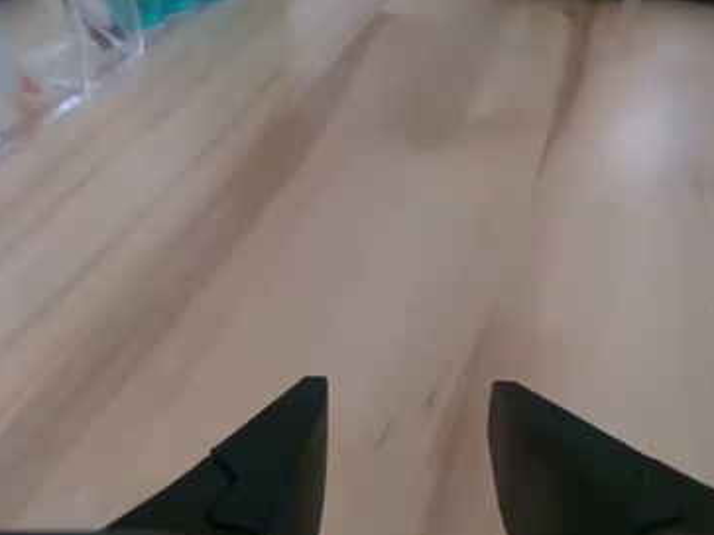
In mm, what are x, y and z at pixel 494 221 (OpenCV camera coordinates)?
(63, -21, 296)

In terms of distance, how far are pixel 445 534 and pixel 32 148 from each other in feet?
0.909

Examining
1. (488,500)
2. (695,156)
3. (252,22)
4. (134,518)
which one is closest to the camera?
(134,518)

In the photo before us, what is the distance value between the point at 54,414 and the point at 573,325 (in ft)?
0.639

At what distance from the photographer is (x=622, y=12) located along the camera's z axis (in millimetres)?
473

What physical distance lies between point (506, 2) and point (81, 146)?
0.322 meters

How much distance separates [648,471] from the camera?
0.233 feet

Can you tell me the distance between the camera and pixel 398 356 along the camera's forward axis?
0.237 meters

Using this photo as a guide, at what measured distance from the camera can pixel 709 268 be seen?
0.911 ft

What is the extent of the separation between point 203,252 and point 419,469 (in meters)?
0.133

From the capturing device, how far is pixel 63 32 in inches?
13.38

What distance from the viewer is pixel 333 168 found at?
0.322m

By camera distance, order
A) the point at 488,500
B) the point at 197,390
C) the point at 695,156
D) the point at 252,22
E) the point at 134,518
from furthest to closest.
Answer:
the point at 252,22, the point at 695,156, the point at 197,390, the point at 488,500, the point at 134,518

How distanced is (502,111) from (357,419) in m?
0.222

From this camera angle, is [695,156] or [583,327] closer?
[583,327]

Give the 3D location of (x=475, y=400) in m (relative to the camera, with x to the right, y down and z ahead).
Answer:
(0.042, 0.047, 0.224)

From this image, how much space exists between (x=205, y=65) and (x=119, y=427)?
0.256m

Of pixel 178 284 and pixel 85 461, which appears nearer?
pixel 85 461

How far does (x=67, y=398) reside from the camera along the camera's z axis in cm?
21.9

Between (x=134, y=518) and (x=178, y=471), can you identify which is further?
(x=178, y=471)

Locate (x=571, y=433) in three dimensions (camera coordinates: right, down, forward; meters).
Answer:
(0.028, 0.022, 0.082)

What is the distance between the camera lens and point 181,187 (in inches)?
12.06

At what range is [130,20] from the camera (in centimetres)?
38.6
